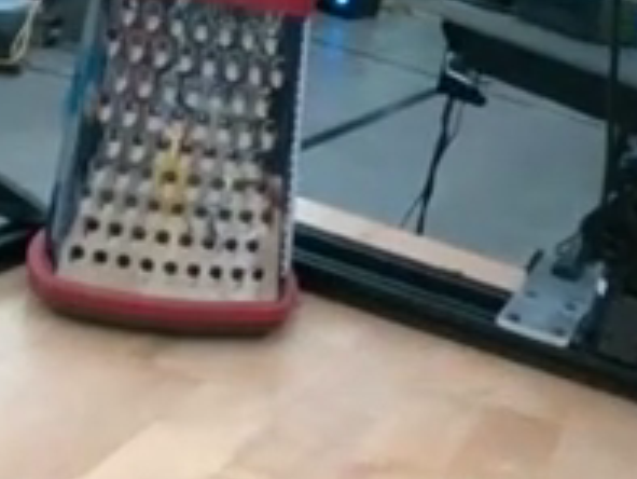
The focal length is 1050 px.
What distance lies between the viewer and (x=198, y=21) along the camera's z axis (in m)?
0.58

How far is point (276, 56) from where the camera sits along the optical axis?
1.953 ft

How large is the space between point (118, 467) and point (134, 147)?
0.613 ft

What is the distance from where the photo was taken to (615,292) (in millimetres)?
658

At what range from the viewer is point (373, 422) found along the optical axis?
571 mm

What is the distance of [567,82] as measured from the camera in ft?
3.62

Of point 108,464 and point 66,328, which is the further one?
point 66,328

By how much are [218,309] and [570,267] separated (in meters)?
0.29

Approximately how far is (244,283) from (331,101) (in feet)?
13.39

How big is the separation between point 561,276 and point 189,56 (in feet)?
1.07

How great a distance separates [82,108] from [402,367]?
23.1cm

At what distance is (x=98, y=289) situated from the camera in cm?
61.1

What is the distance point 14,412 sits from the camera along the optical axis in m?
0.52

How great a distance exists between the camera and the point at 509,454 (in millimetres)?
559

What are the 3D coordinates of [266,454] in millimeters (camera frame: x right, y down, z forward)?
(-24, 107, 523)

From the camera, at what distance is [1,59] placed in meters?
4.46

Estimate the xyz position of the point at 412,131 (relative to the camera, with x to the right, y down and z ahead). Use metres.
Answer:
(0.416, -0.456, 4.541)

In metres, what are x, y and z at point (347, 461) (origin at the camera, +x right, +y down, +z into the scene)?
(0.016, 0.112, 0.527)

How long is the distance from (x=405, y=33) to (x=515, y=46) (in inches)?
186.00
